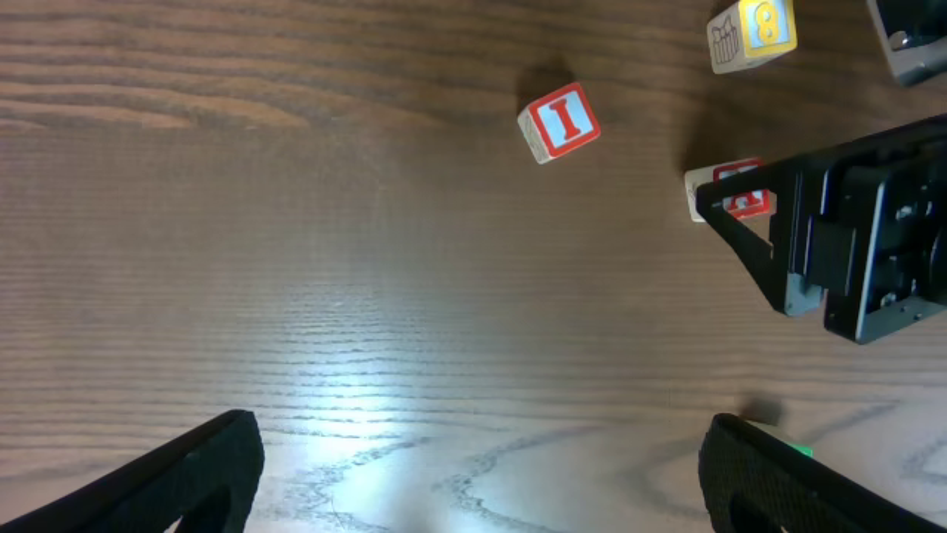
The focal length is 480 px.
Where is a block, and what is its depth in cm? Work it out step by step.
Position in the image: (557, 120)
Edges: (527, 139), (589, 108)
Size in pixels = sqrt((589 - 527)**2 + (139 - 108)**2) = 69 px
Physical size ~ 3.5 cm
Depth = focal length * physical size / size in pixels = 480 * 3.5 / 69 = 24.3 cm
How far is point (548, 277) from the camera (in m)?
0.281
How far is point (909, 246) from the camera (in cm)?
16.5
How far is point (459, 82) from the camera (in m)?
0.266
